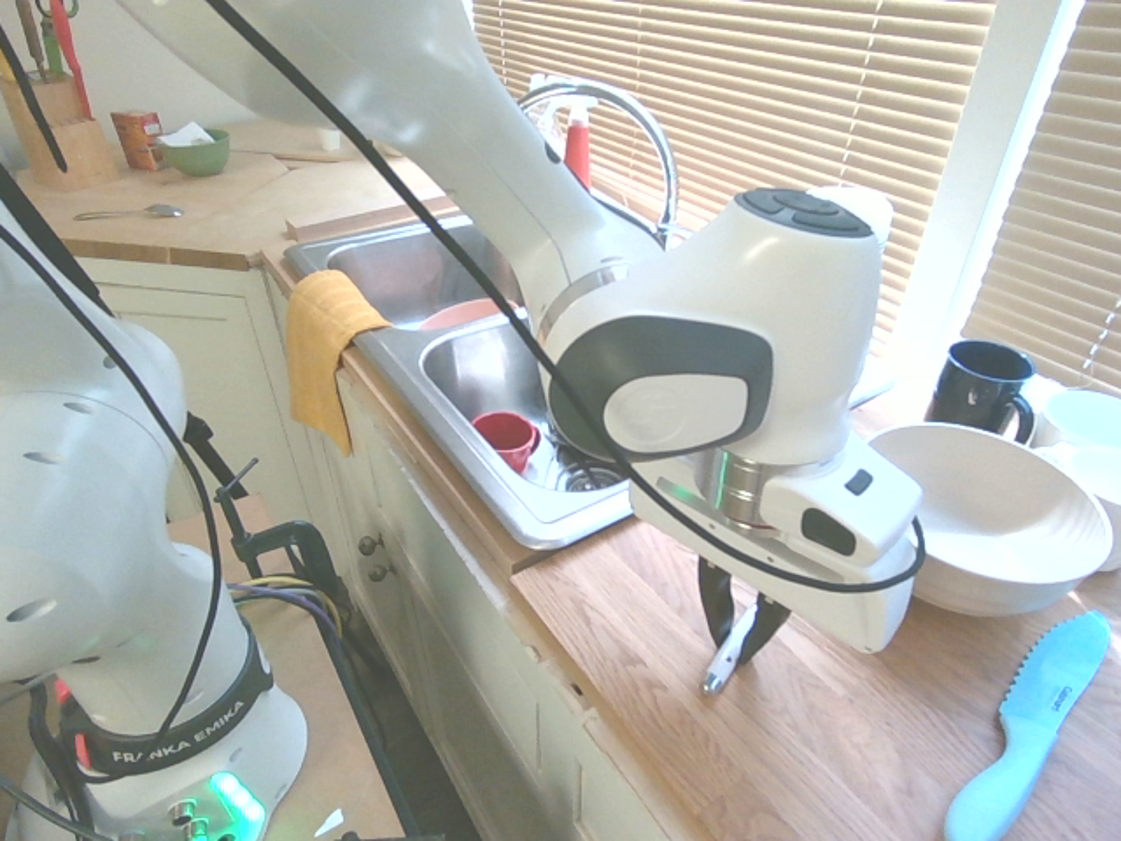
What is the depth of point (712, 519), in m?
0.463
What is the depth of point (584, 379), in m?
0.326
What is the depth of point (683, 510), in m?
0.480
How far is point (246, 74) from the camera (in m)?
0.243
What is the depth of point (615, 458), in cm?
35.5
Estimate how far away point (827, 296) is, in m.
0.323
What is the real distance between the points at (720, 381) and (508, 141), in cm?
17.1
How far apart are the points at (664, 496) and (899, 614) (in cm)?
16.2
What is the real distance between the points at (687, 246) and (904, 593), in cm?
23.2
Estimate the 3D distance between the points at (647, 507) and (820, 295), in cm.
23.0
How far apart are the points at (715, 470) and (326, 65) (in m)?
0.280
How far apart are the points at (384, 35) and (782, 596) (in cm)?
37.9
